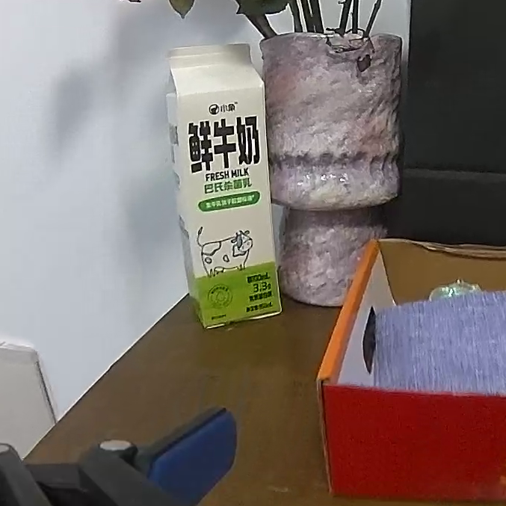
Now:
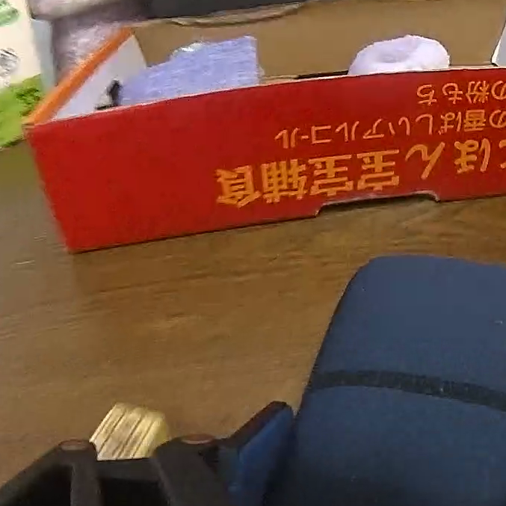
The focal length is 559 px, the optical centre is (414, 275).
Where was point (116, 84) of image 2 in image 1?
[372, 314]
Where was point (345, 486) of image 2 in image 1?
out of view
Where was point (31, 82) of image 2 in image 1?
[264, 268]
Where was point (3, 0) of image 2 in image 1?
[246, 180]
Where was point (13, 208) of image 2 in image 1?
[252, 412]
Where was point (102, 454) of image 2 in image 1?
out of view
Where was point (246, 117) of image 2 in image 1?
out of view
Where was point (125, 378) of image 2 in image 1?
out of view
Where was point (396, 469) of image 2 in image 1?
out of view
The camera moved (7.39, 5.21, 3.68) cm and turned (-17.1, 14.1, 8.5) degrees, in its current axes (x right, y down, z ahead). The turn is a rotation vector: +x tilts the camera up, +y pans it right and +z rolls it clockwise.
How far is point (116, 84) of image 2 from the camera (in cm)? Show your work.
In image 1: (372, 314)
Lens distortion: too large to triangulate
Depth ≈ 32.0 cm
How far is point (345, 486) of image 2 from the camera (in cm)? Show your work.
In image 1: out of view, so can't triangulate
Depth ≈ 12.0 cm
